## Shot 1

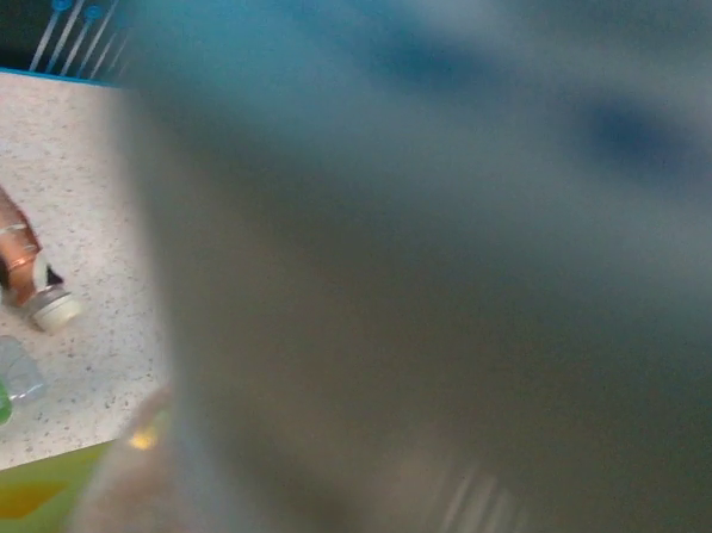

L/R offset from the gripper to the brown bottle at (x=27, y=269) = left by 28.6cm
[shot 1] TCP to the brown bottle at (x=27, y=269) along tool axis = 25.5cm
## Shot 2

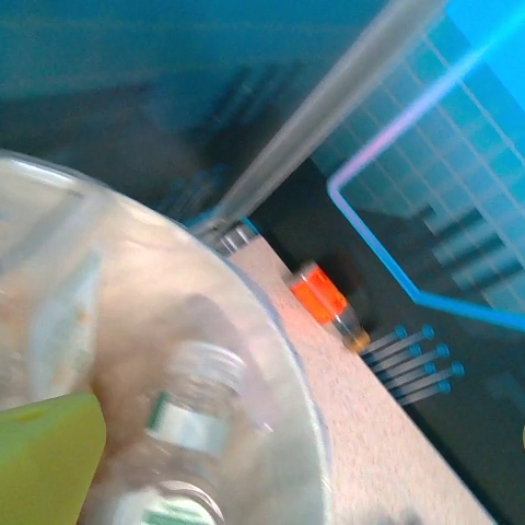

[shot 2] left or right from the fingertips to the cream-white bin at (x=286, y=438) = left
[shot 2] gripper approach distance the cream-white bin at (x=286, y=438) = 9.2cm
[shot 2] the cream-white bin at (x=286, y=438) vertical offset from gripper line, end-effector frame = down by 11.4cm
